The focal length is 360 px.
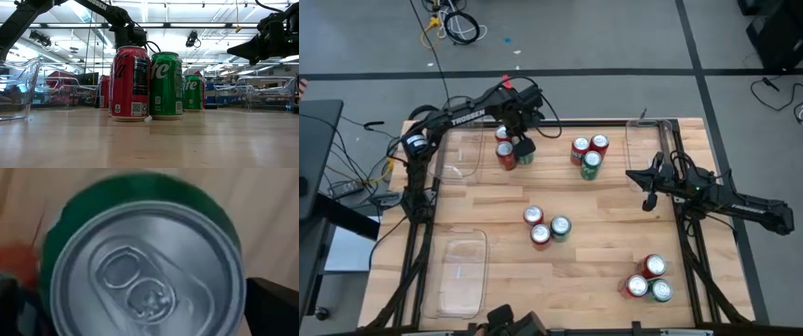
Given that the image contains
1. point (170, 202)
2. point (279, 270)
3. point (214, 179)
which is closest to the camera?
point (170, 202)

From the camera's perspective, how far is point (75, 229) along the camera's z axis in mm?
97

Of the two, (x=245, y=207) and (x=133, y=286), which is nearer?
(x=133, y=286)

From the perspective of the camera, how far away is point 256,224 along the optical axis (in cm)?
23.1

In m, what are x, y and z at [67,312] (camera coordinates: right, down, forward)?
(-0.023, 0.017, 0.101)

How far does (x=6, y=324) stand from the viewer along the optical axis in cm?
9.2

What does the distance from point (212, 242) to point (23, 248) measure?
0.479 feet

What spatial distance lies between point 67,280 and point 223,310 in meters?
0.044

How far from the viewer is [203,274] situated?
0.102m

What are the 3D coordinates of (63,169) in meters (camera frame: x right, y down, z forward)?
(-0.051, -0.048, 0.206)

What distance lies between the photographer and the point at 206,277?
0.102 metres

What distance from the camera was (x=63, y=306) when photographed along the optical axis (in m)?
0.100

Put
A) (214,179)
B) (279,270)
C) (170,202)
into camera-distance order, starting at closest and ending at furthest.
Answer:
(170,202) < (214,179) < (279,270)

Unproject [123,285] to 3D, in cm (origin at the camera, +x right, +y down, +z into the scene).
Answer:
(-0.7, 0.9, 10.1)

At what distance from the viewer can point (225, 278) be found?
10.3cm

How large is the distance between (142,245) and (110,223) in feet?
0.035

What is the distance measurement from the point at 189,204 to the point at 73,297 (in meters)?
0.041

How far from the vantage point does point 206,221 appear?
98mm

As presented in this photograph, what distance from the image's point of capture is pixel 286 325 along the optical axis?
0.304 ft

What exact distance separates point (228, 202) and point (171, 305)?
0.135 m

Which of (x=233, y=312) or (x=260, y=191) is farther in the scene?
(x=260, y=191)

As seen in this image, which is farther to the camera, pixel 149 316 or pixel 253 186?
pixel 253 186
